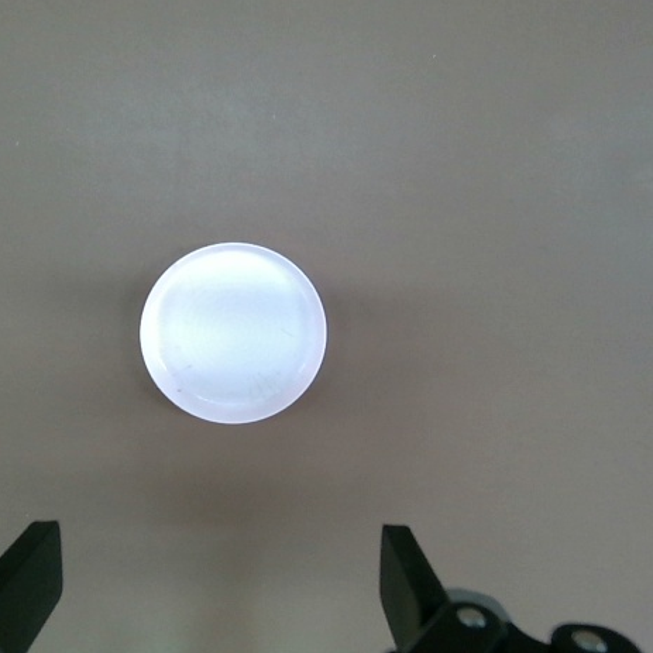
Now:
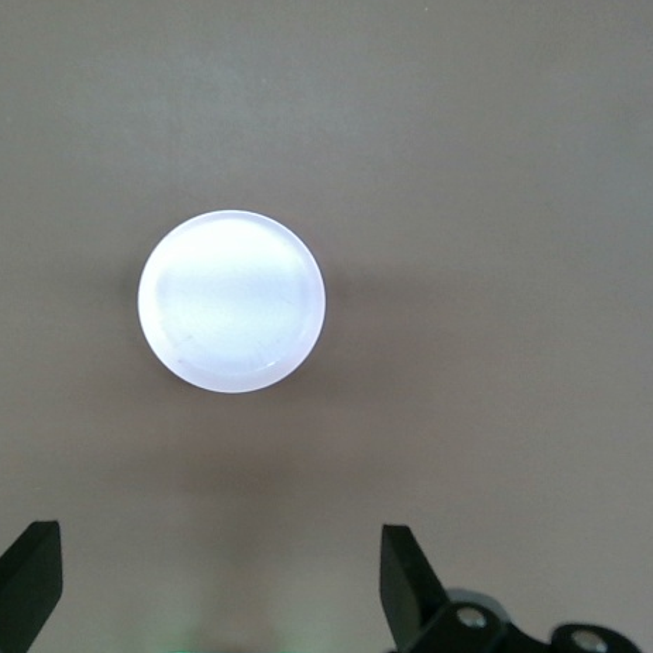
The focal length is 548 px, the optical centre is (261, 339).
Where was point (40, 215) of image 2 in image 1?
[43, 240]
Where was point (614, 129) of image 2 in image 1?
[608, 177]
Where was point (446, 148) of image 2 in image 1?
[448, 189]
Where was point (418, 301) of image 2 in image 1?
[417, 336]
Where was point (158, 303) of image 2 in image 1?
[160, 333]
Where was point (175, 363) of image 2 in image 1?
[174, 392]
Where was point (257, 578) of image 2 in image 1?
[248, 609]
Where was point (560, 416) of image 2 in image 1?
[551, 452]
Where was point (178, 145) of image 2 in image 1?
[186, 177]
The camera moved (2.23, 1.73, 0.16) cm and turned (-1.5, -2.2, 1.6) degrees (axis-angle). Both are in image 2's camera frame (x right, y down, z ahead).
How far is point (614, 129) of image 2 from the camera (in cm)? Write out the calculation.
Same point in image 1: (608, 177)
Lens distortion: small
Corrected for the turn = (608, 177) rotated by (1.5, 2.2, -1.6) degrees = (636, 147)
Shift in x = 636 - 614 = 22 px
Pixels from centre = 636 - 261 = 375 px
Depth = (focal length · move right - pixels from centre · move ahead) / shift = (548 · 2.23 - 375 · 0.16) / 22 = (1222.04 - 60) / 22 = 1162.04 / 22 = 52.8 cm
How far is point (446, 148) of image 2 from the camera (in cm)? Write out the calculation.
Same point in image 1: (448, 189)
Lens distortion: small
Corrected for the turn = (448, 189) rotated by (1.5, 2.2, -1.6) degrees = (469, 166)
Shift in x = 469 - 446 = 23 px
Pixels from centre = 469 - 261 = 208 px
Depth = (focal length · move right - pixels from centre · move ahead) / shift = (548 · 2.23 - 208 · 0.16) / 23 = (1222.04 - 33.28) / 23 = 1188.76 / 23 = 51.7 cm
